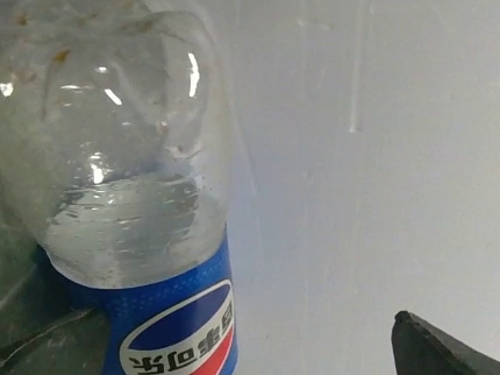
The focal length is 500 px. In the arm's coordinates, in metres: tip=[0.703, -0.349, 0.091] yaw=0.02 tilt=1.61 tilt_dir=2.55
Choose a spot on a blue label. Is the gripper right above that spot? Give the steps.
Blue label: at (172, 354)
Spot straight below the gripper: (141, 322)
Error right in the image ≈ 0.012 m
Error up in the image ≈ 0.019 m (as if seen from straight overhead; perspective puts the point's pixel below the landing spot)
Image right, in the arm's axes = (cos(yaw), sin(yaw)) = (cos(0.02), sin(0.02)) = (1.000, 0.020)
Image up, in the arm's axes = (-sin(yaw), cos(yaw)) = (-0.020, 1.000)
Move = error right · image right + error up · image up = 0.012 · (1.000, 0.020) + 0.019 · (-0.020, 1.000) = (0.012, 0.019) m
New position = tip + move = (0.703, -0.349) + (0.012, 0.019) = (0.715, -0.330) m
Distance to move = √(0.012² + 0.019²) = 0.022 m
Lined up (within 0.02 m)? 0.022 ≥ 0.02, so no
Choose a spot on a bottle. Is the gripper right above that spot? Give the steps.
Bottle: at (100, 127)
Spot straight below the gripper: (141, 322)
Error right in the image ≈ -0.049 m
Error up in the image ≈ -0.030 m (as if seen from straight overhead; perspective puts the point's pixel above the landing spot)
Image right, in the arm's axes = (cos(yaw), sin(yaw)) = (cos(0.02), sin(0.02)) = (1.000, 0.020)
Image up, in the arm's axes = (-sin(yaw), cos(yaw)) = (-0.020, 1.000)
Move = error right · image right + error up · image up = -0.049 · (1.000, 0.020) + (-0.030) · (-0.020, 1.000) = (-0.048, -0.031) m
New position = tip + move = (0.703, -0.349) + (-0.048, -0.031) = (0.655, -0.380) m
Distance to move = √((-0.048)² + (-0.031)²) = 0.057 m
Lined up (within 0.02 m)? 0.057 ≥ 0.02, so no
